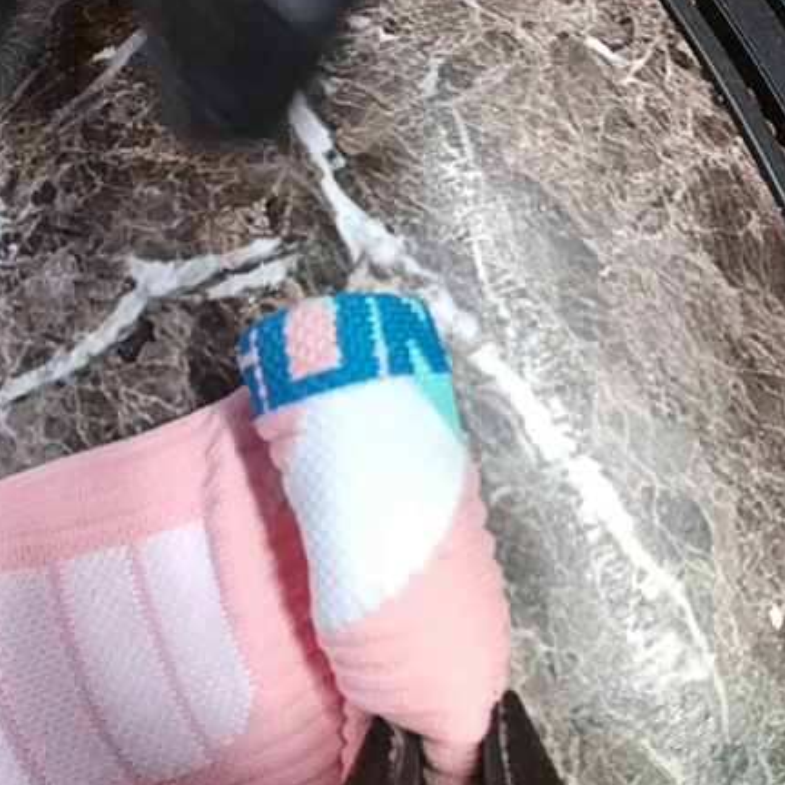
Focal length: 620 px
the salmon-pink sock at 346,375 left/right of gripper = Left.
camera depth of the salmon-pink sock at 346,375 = 3 inches.
